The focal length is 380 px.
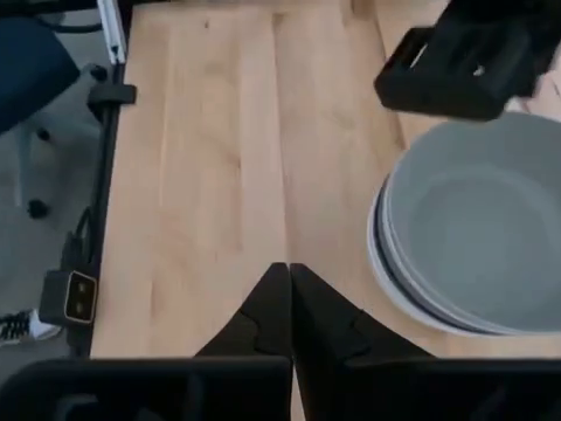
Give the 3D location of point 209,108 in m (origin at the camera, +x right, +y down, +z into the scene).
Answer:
(-0.087, -0.124, 0.459)

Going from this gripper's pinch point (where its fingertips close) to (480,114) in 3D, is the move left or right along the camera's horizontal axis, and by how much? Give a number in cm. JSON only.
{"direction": "right", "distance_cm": 7.8}

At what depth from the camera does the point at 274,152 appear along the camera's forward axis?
1.415 feet

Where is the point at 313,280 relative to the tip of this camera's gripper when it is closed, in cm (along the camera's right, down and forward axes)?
(0.4, -0.2, -1.5)

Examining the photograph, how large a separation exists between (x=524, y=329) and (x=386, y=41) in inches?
14.99

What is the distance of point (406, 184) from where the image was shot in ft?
0.957

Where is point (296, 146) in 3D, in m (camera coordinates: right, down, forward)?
(0.017, -0.072, 0.433)

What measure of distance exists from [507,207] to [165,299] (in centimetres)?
31.5

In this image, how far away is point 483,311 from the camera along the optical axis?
0.277 meters

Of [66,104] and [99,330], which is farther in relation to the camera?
[66,104]

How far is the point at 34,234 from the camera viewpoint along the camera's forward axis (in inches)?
50.99

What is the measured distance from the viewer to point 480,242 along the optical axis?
30.9 cm

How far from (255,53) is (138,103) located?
163 millimetres

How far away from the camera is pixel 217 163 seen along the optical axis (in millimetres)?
428

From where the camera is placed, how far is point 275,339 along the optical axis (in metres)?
0.064

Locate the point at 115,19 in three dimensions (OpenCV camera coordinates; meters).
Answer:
(-0.213, -0.246, 0.476)

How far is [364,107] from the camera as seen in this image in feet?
1.481

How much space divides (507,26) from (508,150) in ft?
0.604

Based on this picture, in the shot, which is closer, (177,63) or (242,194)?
(242,194)

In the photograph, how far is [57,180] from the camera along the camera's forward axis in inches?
54.31

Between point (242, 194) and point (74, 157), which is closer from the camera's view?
point (242, 194)

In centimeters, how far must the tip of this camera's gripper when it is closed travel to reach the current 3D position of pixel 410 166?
20.7

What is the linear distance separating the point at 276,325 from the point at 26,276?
1464mm

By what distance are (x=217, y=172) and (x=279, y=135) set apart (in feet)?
0.275

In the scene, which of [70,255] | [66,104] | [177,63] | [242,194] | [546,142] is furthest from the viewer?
[66,104]

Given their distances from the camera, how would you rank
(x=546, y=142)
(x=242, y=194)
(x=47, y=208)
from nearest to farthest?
(x=546, y=142)
(x=242, y=194)
(x=47, y=208)

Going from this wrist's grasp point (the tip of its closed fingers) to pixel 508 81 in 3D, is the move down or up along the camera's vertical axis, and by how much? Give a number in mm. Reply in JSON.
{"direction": "up", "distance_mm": 68}
